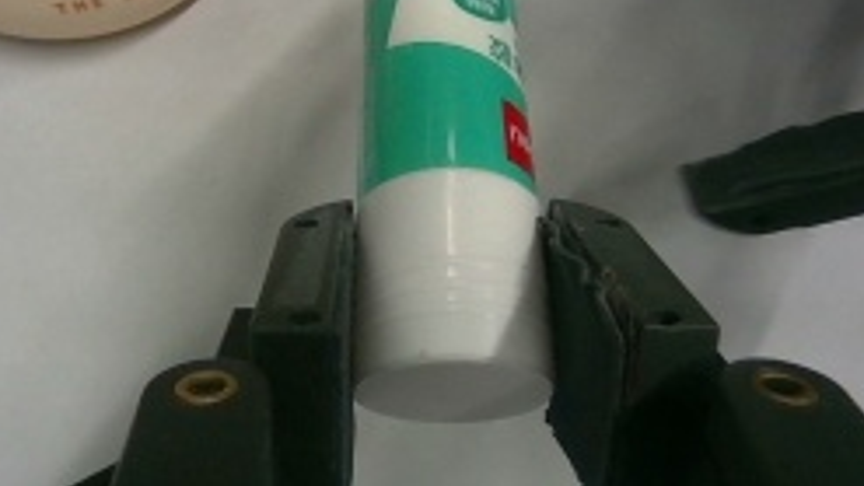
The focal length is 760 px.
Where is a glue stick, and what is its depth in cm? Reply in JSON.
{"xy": [452, 305], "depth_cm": 7.8}
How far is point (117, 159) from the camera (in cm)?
20.2
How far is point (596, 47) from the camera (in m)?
0.233
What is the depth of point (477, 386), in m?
0.082
